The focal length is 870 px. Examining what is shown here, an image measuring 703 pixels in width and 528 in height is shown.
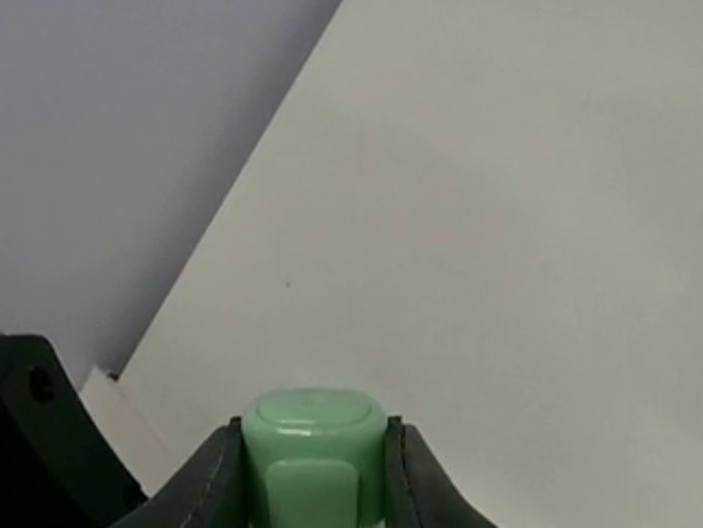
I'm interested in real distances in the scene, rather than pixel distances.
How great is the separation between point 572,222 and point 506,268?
36 millimetres

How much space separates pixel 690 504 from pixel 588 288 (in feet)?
0.333

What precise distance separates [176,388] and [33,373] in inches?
14.87

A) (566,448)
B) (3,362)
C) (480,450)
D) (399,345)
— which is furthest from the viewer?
(399,345)

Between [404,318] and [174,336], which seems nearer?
[404,318]

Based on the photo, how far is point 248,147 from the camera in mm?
603

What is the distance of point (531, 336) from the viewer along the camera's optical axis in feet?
1.247

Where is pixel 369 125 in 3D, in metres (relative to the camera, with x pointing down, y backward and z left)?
(-0.078, -0.503, -0.010)

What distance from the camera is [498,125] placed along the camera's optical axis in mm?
437

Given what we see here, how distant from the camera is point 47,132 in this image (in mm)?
522

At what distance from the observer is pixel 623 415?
0.338 m

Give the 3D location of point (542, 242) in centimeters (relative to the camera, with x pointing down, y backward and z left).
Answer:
(-0.9, -39.4, -8.6)

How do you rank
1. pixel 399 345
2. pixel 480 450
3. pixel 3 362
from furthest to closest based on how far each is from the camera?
pixel 399 345, pixel 480 450, pixel 3 362

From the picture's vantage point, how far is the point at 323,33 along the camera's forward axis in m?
0.572

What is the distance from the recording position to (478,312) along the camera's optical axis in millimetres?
403

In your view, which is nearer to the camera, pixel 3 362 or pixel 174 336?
pixel 3 362

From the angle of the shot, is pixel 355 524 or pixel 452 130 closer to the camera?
pixel 355 524

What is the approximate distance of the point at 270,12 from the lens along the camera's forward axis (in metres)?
0.573

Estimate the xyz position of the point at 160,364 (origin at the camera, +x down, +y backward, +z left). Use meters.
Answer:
(0.066, -0.560, 0.124)

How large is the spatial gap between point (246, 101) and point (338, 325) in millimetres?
199

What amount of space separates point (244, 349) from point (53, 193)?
15.6cm

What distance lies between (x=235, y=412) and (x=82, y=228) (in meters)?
0.164

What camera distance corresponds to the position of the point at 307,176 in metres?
0.525
